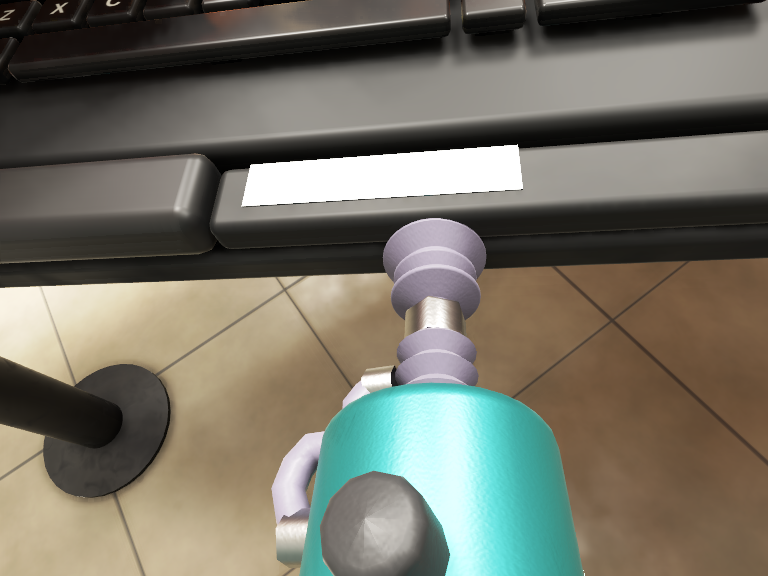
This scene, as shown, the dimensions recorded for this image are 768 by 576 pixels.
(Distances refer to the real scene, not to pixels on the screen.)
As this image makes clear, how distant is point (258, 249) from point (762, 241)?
0.118 meters

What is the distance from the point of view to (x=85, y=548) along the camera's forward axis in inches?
29.33

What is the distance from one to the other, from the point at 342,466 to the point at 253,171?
82mm

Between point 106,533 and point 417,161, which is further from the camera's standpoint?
point 106,533

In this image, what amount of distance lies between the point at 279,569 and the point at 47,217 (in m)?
0.711

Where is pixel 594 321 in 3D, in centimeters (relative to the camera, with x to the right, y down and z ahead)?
(34.0, 5.4, 79.4)

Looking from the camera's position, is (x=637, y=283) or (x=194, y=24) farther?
(x=637, y=283)

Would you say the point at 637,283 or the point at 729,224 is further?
the point at 637,283

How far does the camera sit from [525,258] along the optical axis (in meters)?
0.120

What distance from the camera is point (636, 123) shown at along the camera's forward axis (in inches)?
4.52

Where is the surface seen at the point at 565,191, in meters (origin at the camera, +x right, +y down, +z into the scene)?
(0.040, -0.021, 0.108)

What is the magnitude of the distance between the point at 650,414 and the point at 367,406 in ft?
2.530

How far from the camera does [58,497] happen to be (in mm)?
788

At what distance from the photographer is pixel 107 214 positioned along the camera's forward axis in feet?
0.383

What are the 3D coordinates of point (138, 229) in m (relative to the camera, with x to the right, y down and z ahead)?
(-0.058, -0.014, 0.116)

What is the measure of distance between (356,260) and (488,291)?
746 millimetres

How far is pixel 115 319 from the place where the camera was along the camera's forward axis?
933mm

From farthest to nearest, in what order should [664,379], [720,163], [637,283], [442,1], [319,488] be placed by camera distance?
[637,283] → [664,379] → [442,1] → [720,163] → [319,488]

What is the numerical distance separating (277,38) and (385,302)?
740 millimetres

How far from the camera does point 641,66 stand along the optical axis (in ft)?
0.390

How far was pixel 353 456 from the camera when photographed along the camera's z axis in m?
0.068

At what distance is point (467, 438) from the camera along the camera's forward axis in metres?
0.065

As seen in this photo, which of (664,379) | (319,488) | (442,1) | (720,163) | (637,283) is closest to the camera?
(319,488)
